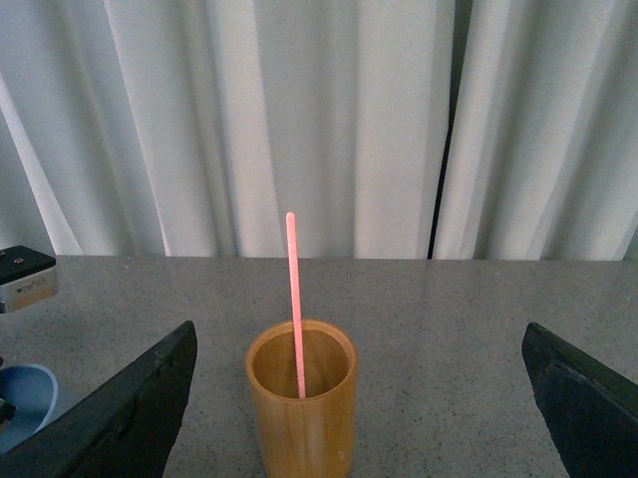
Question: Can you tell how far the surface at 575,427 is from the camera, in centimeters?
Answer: 8.1cm.

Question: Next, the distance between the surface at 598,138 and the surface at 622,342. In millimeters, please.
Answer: 286mm.

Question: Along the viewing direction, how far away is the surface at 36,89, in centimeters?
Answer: 51.7cm.

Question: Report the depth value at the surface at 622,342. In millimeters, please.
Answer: 476mm.

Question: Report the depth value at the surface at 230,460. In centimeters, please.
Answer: 34.9cm.

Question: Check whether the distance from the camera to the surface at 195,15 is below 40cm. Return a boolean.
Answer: False

